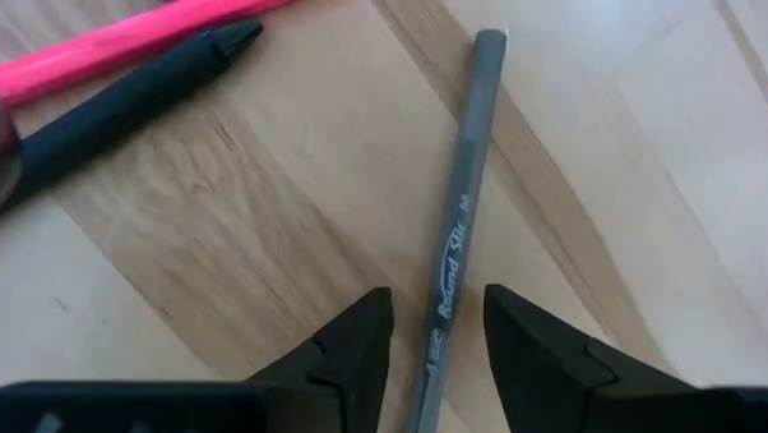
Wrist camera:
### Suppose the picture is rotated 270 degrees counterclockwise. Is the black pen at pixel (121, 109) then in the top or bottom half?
top

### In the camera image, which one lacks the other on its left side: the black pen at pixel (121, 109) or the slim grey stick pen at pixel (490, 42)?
the black pen

